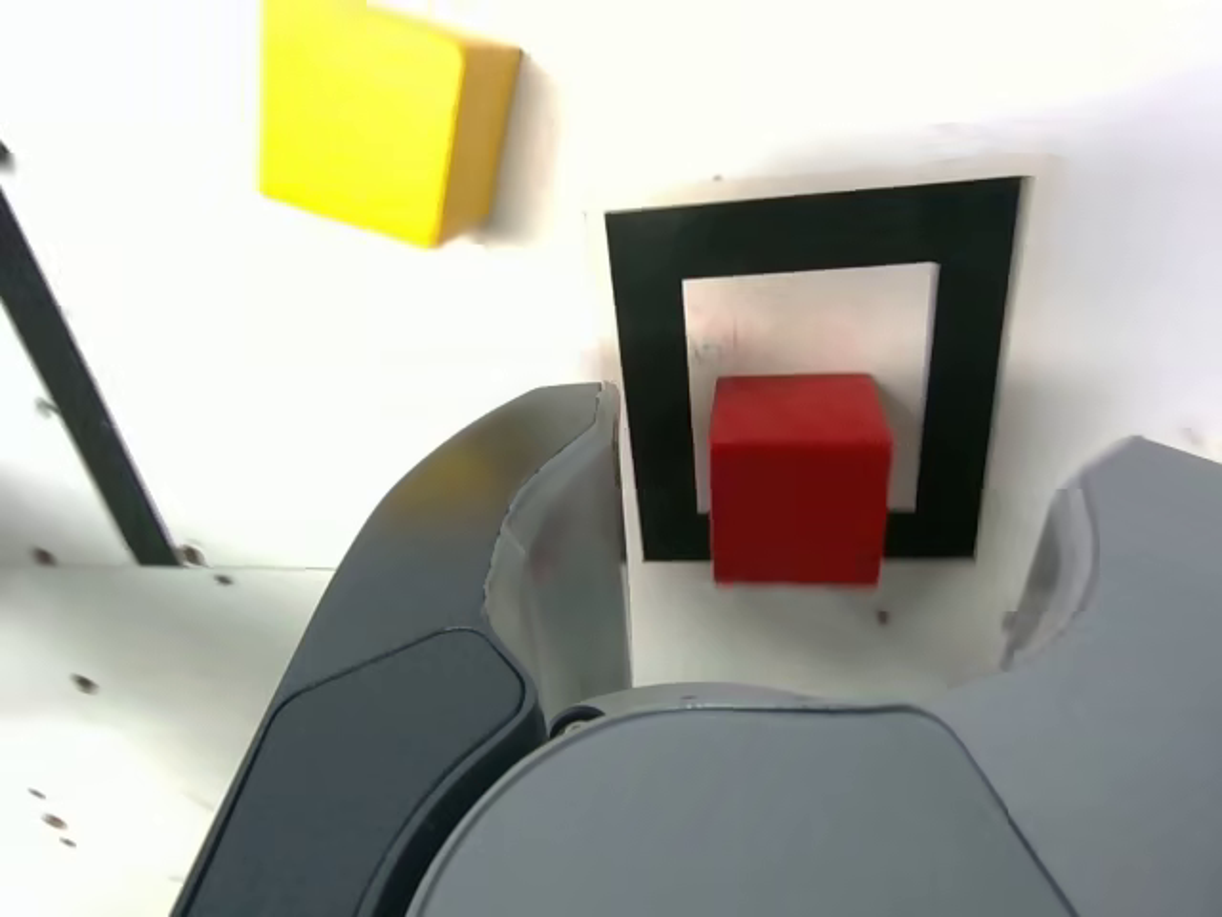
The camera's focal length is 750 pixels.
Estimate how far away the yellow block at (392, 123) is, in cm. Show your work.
Actual span ~ 5.1 cm
Edge pixels: (264, 85), (498, 156)
Span in pixels = sqrt((498 - 264)**2 + (156 - 85)**2) = 245 px
Distance = focal length * actual span / span in pixels = 750 * 5.1 / 245 = 15.6 cm
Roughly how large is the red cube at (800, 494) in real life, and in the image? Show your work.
Actual span ~ 5.3 cm
Edge pixels: (800, 375), (800, 583)
Span in pixels = 583 - 375 = 208 px
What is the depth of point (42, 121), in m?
0.20
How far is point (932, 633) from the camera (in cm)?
23.1
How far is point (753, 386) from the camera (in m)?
0.19
